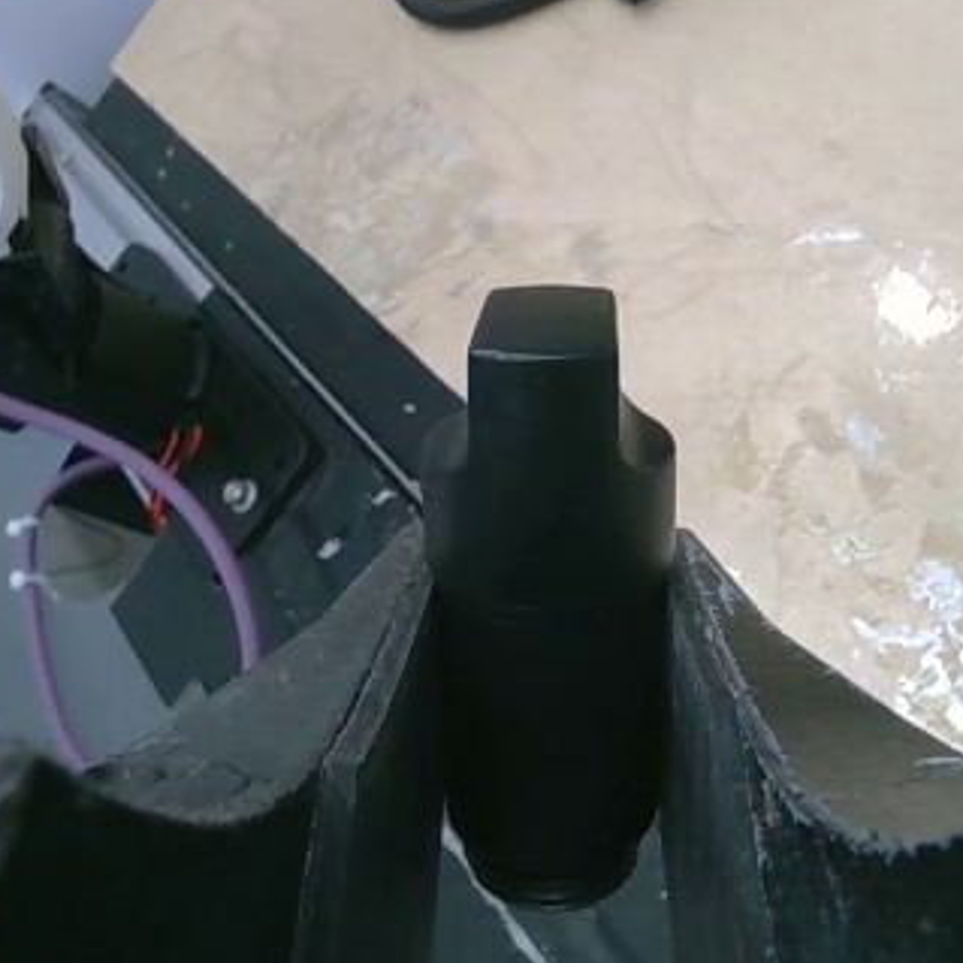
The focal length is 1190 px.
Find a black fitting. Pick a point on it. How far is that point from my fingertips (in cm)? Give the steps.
Where the fingertips would meet: at (553, 554), depth ≈ 14.9 cm
Black fitting: at (550, 481), depth ≈ 10.8 cm
Ahead = object depth − fingertip depth = 10.8 − 14.9 = -4.1 cm
Right of the fingertips ≈ 0.0 cm
Down from the fingertips ≈ -1.2 cm
Distance = √(ahead² + right² + down²) = √((-4.1)² + 0.0² + (-1.2)²) = 4.3 cm
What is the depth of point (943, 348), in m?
0.341
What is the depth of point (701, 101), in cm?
42.5
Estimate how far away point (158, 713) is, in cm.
46.1
